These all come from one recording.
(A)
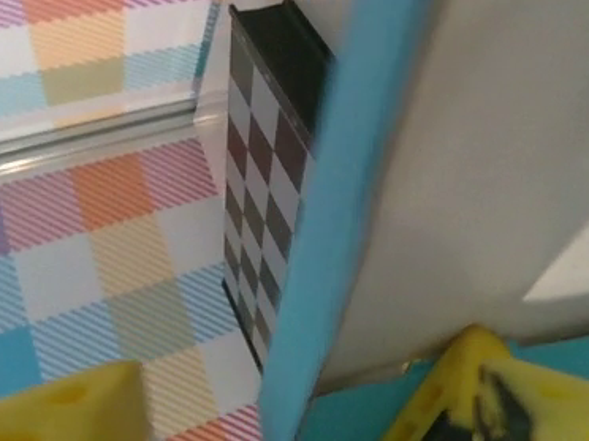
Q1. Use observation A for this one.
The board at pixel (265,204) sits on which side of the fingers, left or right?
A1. left

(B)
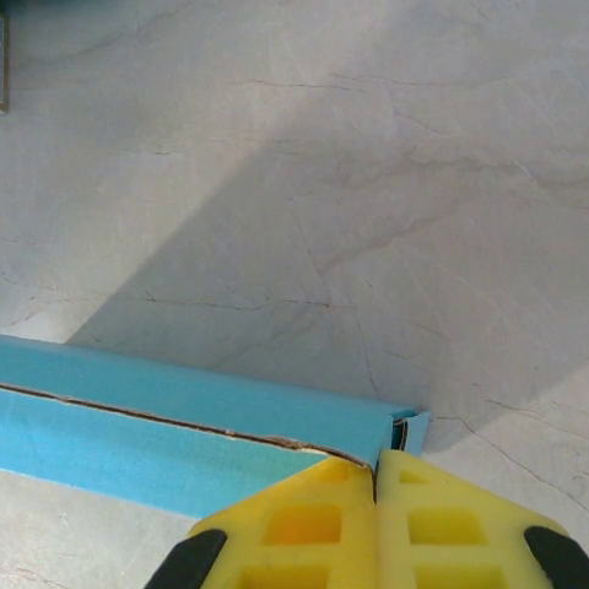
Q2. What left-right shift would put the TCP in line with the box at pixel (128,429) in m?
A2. left 0.057

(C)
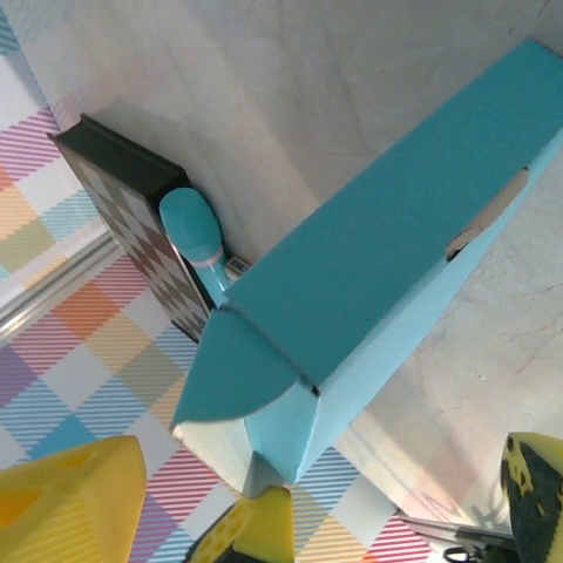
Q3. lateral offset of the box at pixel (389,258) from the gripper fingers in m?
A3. right 0.016

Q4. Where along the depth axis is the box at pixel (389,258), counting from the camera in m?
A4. 0.105

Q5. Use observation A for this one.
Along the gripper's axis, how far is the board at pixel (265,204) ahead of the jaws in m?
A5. 0.321

